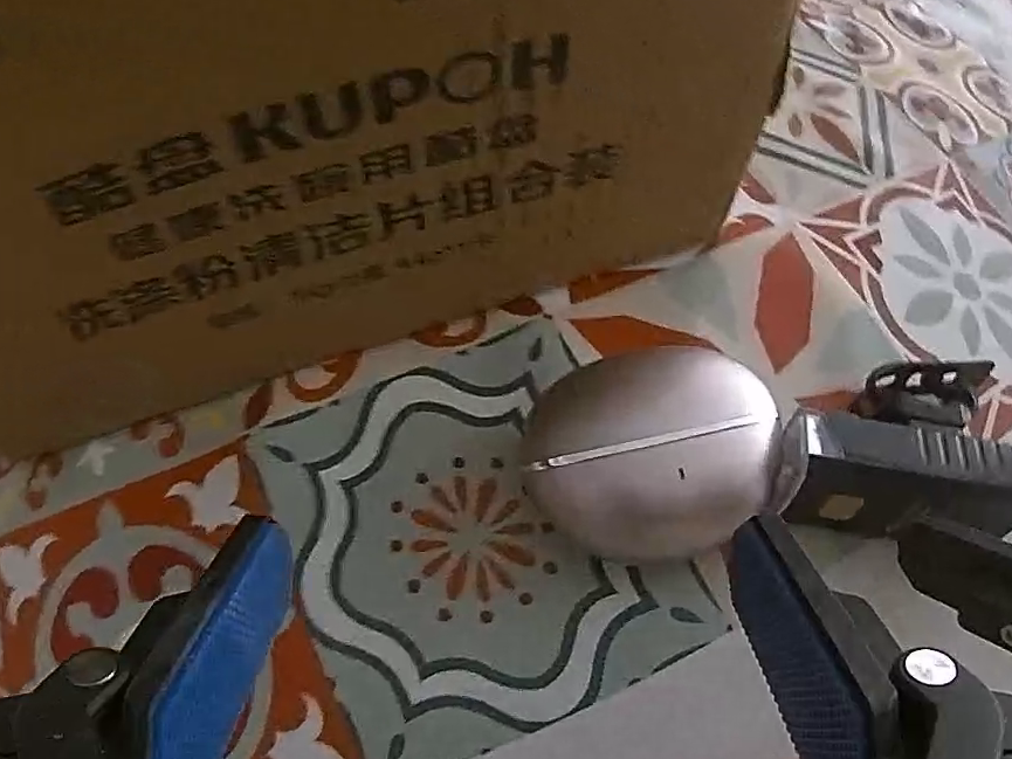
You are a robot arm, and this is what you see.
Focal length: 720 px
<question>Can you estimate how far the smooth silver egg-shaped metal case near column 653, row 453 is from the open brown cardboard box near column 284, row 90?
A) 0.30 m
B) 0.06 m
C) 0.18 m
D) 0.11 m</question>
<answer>D</answer>
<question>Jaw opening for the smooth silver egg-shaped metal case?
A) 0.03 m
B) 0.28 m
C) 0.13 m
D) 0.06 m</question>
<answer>D</answer>
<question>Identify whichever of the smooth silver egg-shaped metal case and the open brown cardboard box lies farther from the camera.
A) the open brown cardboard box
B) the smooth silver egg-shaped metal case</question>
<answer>B</answer>
